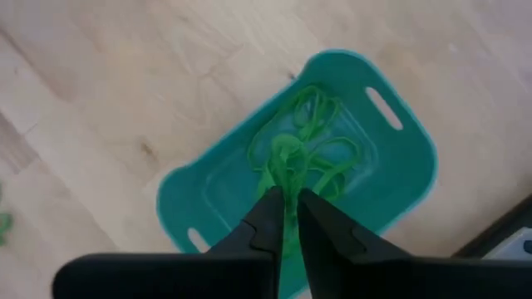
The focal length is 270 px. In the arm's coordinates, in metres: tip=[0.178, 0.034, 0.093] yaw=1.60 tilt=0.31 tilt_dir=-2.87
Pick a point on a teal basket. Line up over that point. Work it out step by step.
Teal basket: pixel (399, 158)
Spot straight below the gripper: (290, 169)
Error right in the image: about 0.072 m
Error up in the image: about 0.010 m
Image right, in the arm's axes = (cos(yaw), sin(yaw)) = (cos(1.60), sin(1.60)) = (-0.029, 1.000)
Image up, in the arm's axes = (-sin(yaw), cos(yaw)) = (-1.000, -0.029)
Move = error right * image right + error up * image up = 0.072 * (-0.029, 1.000) + 0.010 * (-1.000, -0.029) = (-0.012, 0.072) m
Goal = tip + move = (0.178, 0.034) + (-0.012, 0.072) = (0.166, 0.106) m
Distance to move = sqrt((-0.012)^2 + 0.072^2) = 0.073 m
Lined up before moving (within 0.02 m)? 0.073 >= 0.02, so no
